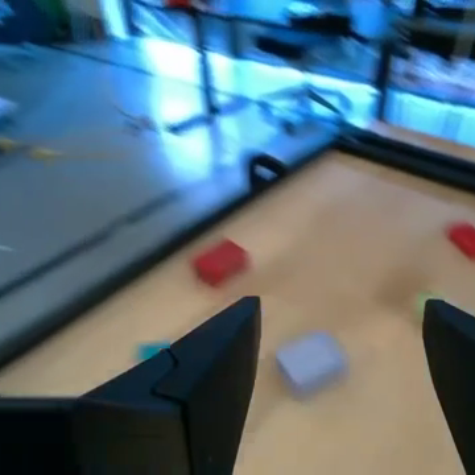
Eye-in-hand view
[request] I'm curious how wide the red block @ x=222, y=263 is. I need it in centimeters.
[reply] 6.3 centimeters
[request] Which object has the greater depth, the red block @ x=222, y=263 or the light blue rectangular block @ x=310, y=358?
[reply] the red block
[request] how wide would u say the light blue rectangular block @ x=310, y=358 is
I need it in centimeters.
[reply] 6.0 centimeters
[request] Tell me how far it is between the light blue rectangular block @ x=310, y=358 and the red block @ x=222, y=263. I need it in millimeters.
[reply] 172 millimeters
